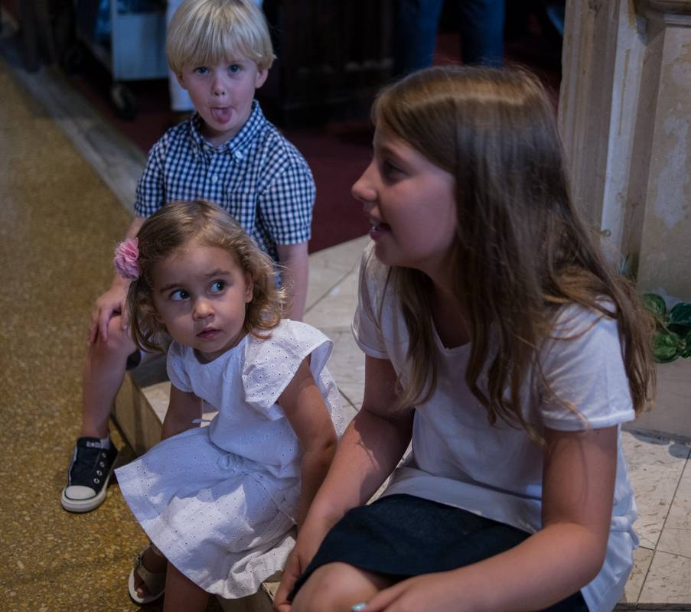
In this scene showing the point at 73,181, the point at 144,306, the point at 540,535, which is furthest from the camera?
the point at 73,181

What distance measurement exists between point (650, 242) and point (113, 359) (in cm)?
111

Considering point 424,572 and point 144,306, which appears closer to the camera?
point 424,572

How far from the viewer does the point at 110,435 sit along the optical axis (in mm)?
2279

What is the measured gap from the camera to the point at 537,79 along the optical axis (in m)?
1.22

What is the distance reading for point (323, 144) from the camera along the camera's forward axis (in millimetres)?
4020

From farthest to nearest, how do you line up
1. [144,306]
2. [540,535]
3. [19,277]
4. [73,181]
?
1. [73,181]
2. [19,277]
3. [144,306]
4. [540,535]

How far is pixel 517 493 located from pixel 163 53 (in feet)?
11.2

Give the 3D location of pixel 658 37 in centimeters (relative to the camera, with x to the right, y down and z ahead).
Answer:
(57, -49, 183)

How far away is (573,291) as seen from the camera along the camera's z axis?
120 cm

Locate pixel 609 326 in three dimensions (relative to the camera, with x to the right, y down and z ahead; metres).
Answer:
(0.32, 0.02, 1.19)

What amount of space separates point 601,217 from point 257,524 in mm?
916

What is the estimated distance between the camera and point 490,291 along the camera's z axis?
3.90 ft

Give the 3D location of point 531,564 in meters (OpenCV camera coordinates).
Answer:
(0.21, 0.30, 1.14)

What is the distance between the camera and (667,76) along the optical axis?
1.83m

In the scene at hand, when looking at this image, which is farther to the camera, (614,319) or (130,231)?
(130,231)

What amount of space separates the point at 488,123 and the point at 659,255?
0.96 m

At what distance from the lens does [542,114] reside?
1.17 metres

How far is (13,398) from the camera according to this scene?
2.44 meters

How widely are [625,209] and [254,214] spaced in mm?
748

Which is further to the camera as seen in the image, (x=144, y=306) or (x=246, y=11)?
(x=246, y=11)

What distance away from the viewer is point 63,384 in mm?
2502

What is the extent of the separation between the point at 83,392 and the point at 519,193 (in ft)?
4.17
